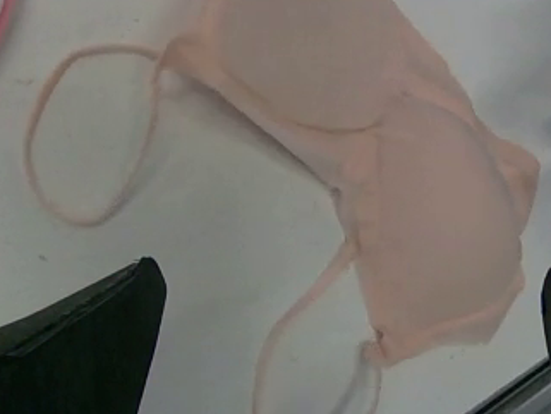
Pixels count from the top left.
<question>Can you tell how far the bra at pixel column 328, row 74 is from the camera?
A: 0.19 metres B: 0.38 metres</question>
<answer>B: 0.38 metres</answer>
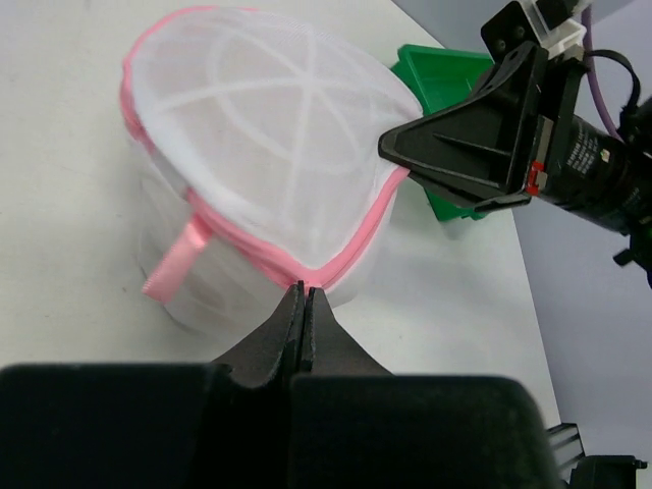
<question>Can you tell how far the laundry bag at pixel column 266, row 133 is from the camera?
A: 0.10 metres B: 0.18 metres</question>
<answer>B: 0.18 metres</answer>
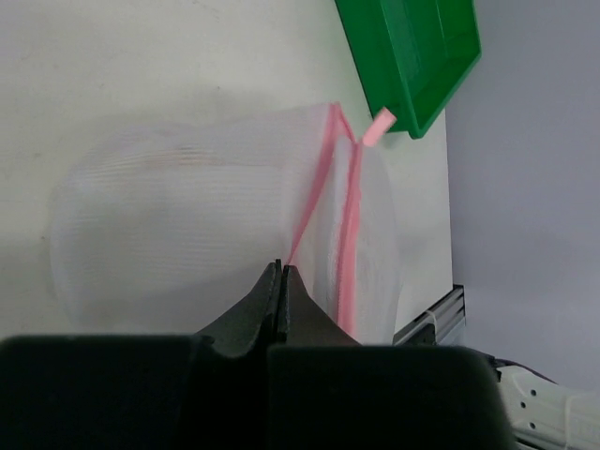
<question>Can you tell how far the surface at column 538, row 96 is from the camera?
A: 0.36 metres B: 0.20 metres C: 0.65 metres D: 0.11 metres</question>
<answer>C: 0.65 metres</answer>
